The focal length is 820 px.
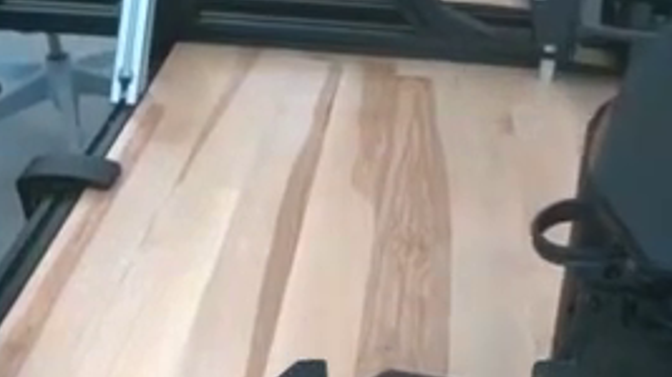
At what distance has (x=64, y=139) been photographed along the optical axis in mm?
2176

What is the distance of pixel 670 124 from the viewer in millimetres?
200

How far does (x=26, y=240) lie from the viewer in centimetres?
48.4

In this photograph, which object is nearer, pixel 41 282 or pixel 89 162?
pixel 41 282

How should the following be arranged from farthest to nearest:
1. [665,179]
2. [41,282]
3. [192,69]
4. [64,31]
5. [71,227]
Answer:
[64,31] > [192,69] > [71,227] > [41,282] > [665,179]

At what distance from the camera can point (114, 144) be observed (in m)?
0.572

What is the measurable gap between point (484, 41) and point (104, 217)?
13.79 inches

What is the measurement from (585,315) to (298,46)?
0.479 meters

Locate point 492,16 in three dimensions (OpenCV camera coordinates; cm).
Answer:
(13.8, -15.1, 73.4)

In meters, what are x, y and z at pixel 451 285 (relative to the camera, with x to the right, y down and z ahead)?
(0.065, 0.055, 0.457)

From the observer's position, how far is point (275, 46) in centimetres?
70.7

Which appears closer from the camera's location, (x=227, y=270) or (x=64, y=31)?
(x=227, y=270)

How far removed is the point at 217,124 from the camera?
599 mm

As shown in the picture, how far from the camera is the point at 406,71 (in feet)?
2.209

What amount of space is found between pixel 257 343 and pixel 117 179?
179 mm

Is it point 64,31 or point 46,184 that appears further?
point 64,31

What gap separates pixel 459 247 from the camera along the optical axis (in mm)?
486

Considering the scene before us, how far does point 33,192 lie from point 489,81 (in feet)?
1.168

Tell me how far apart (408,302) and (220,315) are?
10.2cm

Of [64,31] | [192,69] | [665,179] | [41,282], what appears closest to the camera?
[665,179]

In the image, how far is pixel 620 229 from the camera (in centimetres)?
20.2

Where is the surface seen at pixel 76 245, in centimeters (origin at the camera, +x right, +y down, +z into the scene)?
(-15.2, 3.4, 48.1)

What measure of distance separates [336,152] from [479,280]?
6.19 inches
